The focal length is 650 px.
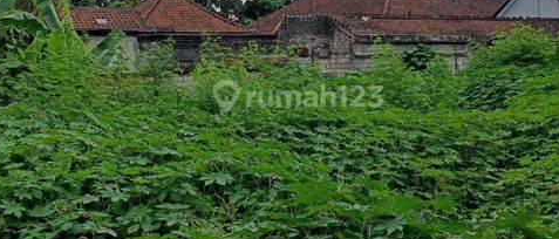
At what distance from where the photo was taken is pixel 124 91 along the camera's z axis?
297 inches

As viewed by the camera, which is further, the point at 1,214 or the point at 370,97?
the point at 370,97

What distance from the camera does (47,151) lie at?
4347 millimetres

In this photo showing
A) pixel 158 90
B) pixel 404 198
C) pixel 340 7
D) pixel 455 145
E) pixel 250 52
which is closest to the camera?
pixel 404 198

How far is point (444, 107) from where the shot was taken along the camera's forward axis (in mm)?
8575

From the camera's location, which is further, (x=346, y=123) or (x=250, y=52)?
(x=250, y=52)

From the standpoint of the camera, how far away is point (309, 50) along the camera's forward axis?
13586mm

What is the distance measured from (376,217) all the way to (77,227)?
60.5 inches

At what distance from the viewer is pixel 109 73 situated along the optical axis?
297 inches

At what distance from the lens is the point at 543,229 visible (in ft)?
10.4

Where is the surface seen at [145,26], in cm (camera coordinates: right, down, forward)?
(-335, -234, 1646)

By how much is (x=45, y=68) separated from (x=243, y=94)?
207cm

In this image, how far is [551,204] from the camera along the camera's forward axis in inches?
188

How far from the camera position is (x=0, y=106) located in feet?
20.9

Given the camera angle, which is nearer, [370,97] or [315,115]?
[315,115]

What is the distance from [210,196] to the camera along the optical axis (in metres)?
3.90

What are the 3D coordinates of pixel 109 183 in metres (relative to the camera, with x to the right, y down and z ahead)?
(-1.01, 0.38, 3.96)

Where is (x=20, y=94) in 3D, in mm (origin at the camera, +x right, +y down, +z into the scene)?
(-2537, -249, 6490)

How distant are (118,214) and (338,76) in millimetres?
7702

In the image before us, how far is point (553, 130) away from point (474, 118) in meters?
0.92

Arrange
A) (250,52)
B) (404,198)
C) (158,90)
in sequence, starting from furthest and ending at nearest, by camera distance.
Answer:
(250,52) → (158,90) → (404,198)

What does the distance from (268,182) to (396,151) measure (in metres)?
2.13

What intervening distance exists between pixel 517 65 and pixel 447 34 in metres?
5.04
